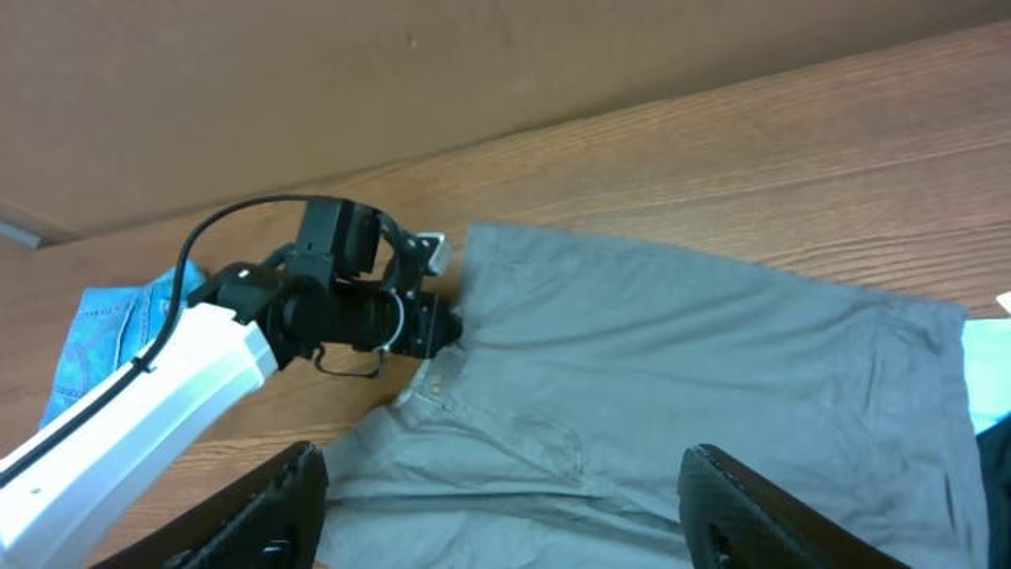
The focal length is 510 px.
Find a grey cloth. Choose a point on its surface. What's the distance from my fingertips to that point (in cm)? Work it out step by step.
Where the fingertips would meet: at (499, 470), depth ≈ 9.5 cm
Grey cloth: at (643, 350), depth ≈ 55.0 cm
Forward = object depth - fingertip depth = 55.0 - 9.5 = 45.5 cm
Right of the fingertips ≈ 15.3 cm
Down from the fingertips ≈ 3.8 cm
Total distance = √(forward² + right² + down²) = √(45.5² + 15.3² + 3.8²) = 48.2 cm
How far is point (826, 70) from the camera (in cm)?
63.7
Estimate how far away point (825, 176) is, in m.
0.579
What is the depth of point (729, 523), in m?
0.076
